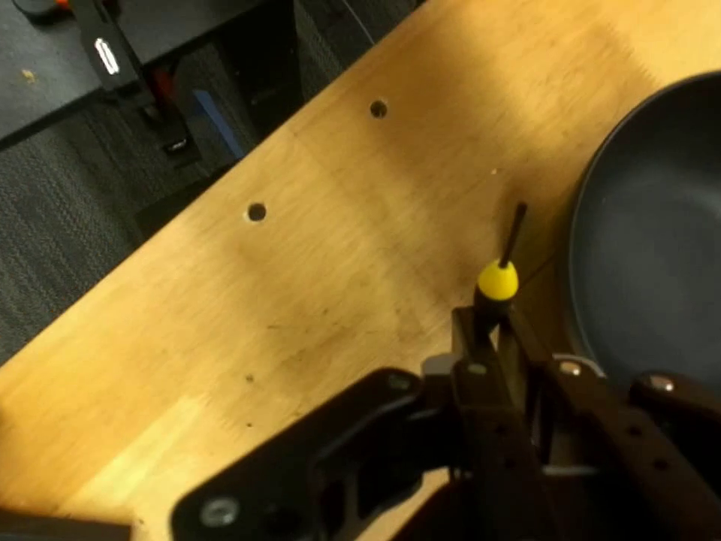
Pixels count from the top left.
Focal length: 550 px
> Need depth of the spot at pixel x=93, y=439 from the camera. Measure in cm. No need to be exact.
27 centimetres
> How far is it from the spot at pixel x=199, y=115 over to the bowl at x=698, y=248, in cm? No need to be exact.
105 centimetres
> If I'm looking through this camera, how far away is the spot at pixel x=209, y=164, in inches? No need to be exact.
45 inches
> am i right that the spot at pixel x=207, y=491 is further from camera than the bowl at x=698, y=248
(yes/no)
No
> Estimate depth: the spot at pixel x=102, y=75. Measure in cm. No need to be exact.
30 centimetres
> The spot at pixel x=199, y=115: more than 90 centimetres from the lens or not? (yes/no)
Yes
